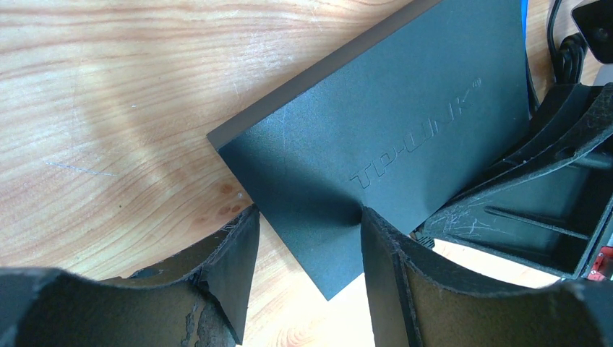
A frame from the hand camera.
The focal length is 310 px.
camera to the embossed brand lettering located at column 416, row 138 distance pls
(Unit: inches)
=> The camera is 5.9 in from the embossed brand lettering located at column 416, row 138.
What is the direct line distance between the embossed brand lettering located at column 416, row 138 and pixel column 186, row 215? (Unit: inches)
=> approx 4.4 in
So how far away from us is pixel column 186, row 215 in this picture? (Unit: inches)
=> It's about 5.4 in away.
Which is closer: the flat black metal network switch located at column 391, row 122, pixel column 272, row 247?
=> It looks like the flat black metal network switch located at column 391, row 122 is nearer.
How far into the scene is pixel column 561, row 121, counting from the camera? (Unit: inches)
=> Somewhere near 6.9 in.
How do pixel column 509, row 57 and pixel column 233, row 112 compare, which is closer to the camera?
=> I'd say pixel column 233, row 112.
How much distance separates the camera from pixel column 547, row 68? (Unit: inches)
=> It's about 8.5 in away.
From the camera's point of view, is pixel column 572, row 73 more than 13 in away?
=> No.
